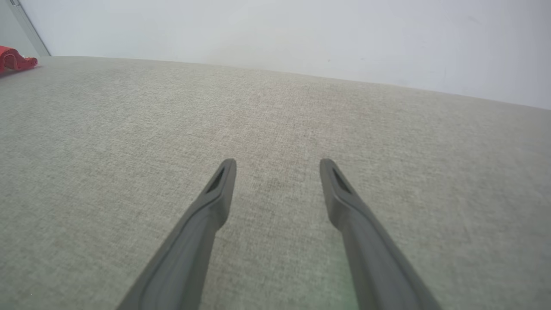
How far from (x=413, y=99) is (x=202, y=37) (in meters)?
0.481

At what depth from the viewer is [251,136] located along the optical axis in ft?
0.539

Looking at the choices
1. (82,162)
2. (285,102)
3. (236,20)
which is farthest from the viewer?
(236,20)

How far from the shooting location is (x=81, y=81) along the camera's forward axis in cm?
26.0

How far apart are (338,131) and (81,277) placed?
178mm

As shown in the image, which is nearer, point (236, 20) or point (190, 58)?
point (236, 20)

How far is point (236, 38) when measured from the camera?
19.07 inches

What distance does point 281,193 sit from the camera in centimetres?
12.3

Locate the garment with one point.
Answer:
(15, 60)

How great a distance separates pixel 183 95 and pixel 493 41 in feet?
1.754

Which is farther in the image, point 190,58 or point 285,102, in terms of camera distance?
point 190,58

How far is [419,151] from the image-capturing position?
0.155 metres

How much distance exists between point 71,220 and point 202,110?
123 mm

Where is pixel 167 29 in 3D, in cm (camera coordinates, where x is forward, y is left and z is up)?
(51.8, 26.9, 30.6)

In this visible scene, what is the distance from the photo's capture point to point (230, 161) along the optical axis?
10.3 centimetres

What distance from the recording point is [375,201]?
0.392 ft

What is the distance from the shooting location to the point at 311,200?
119mm

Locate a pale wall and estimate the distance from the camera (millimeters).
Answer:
(301,34), 443 millimeters

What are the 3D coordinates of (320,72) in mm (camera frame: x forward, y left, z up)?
(478, -105, 181)
